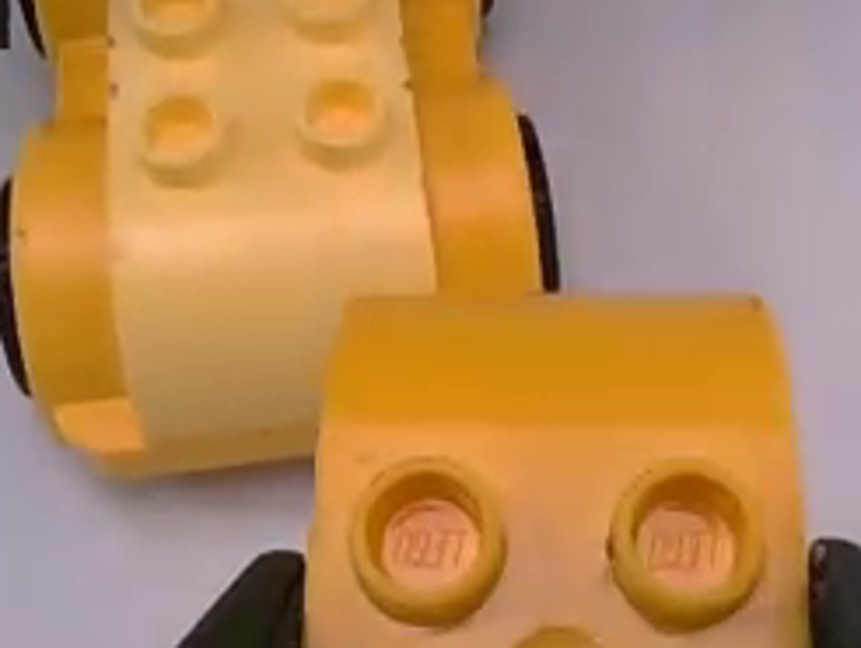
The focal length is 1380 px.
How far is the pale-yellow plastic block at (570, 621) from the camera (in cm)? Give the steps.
True size ≈ 3.0 cm
Opposite edges: (306, 621), (803, 621)
Apparent size = 803 − 306 = 497 px
Distance = focal length × true size / apparent size = 1380 × 3.0 / 497 = 8.3 cm
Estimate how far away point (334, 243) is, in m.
0.14
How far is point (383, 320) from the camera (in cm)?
9.9
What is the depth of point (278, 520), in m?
0.16
